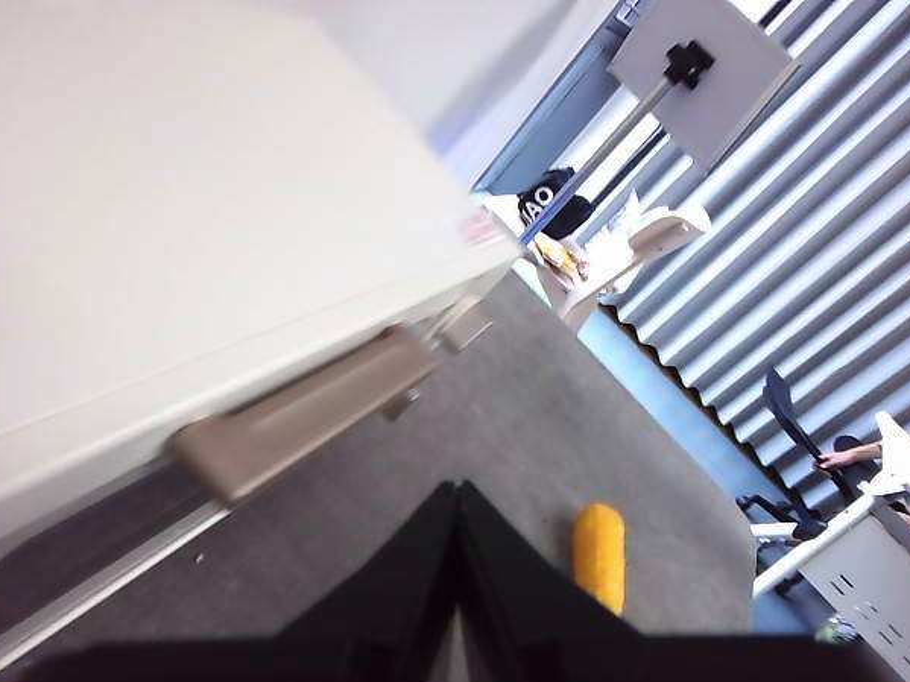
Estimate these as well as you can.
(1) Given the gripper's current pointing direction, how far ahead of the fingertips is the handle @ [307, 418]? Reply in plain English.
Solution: 11cm more.
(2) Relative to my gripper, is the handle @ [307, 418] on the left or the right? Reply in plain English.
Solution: Going by the photo, left.
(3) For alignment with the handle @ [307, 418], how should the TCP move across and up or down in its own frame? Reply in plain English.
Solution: Move the gripper 5cm left and 3cm down.
